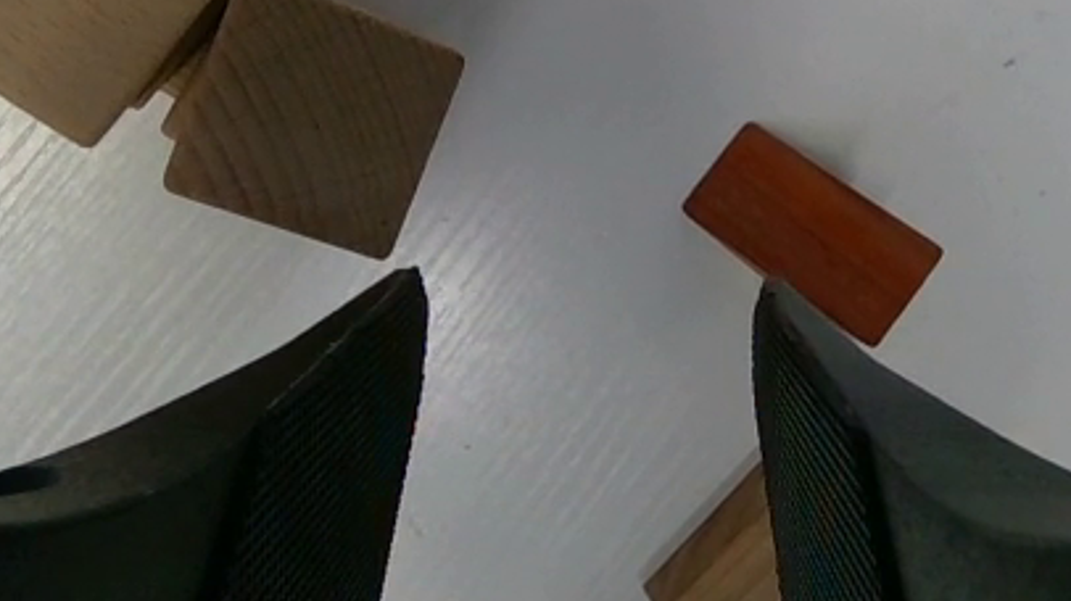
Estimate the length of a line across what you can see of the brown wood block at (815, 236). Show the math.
Actual span: about 5.8 cm
Edge pixels: (714, 169), (909, 299)
Span in the image = sqrt((909 - 714)^2 + (299 - 169)^2) = 234 px
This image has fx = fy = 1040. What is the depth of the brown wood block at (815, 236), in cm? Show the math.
Depth = focal length * actual span / span in the image = 1040 * 5.8 / 234 = 25.8 cm
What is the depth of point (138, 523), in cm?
6.6
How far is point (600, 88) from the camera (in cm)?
25.3
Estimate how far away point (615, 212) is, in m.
0.261
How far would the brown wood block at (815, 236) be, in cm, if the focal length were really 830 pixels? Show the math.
Depth = focal length * actual span / span in the image = 830 * 5.8 / 234 = 20.6 cm
